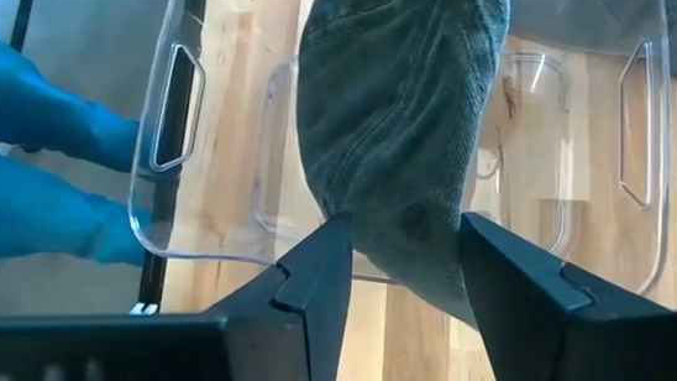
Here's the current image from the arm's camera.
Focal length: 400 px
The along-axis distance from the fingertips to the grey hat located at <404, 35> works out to 0.029 metres.
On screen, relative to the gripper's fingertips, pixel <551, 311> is lower.
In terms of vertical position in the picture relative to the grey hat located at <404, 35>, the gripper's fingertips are further down.
